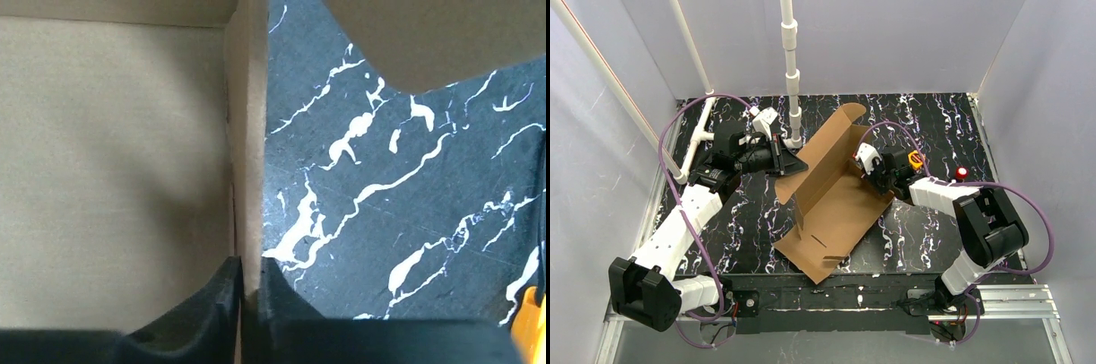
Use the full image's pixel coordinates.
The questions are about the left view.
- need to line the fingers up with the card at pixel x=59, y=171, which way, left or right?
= left
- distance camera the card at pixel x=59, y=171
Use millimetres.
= 153
